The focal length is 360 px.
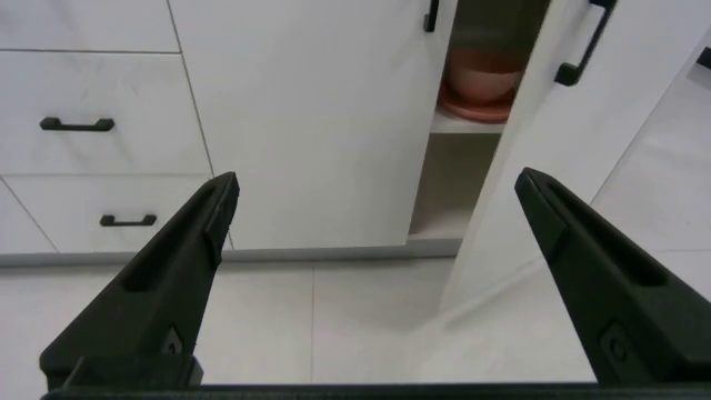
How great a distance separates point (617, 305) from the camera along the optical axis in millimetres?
83

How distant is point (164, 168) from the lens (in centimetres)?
65.4

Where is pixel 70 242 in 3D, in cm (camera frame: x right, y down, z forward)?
(-60.2, 7.7, 76.8)

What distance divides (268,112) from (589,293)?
0.57 meters

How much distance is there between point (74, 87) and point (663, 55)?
88.4 centimetres

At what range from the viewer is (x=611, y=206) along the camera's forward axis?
3.783 ft

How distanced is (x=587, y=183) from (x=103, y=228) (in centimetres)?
96.5

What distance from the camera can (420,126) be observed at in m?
0.64

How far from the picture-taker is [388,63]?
56.1 centimetres

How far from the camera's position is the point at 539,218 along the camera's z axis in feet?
0.39

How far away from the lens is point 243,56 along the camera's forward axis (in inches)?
21.03

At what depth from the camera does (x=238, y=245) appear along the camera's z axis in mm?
788

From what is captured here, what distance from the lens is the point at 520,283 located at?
0.90m

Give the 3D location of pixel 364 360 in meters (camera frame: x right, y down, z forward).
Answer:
(0.018, 0.318, 0.754)

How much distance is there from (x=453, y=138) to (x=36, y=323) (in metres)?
1.11

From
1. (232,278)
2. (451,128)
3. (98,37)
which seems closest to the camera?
(98,37)

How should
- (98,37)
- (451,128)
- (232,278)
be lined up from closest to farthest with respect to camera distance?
1. (98,37)
2. (451,128)
3. (232,278)

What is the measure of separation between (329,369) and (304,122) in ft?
1.59

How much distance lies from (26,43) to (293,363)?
684 mm

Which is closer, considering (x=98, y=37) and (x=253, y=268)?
(x=98, y=37)

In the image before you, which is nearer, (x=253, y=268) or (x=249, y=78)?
(x=249, y=78)

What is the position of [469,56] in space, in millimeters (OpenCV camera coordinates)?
(237, -314, 766)

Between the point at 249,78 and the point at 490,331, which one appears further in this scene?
the point at 490,331
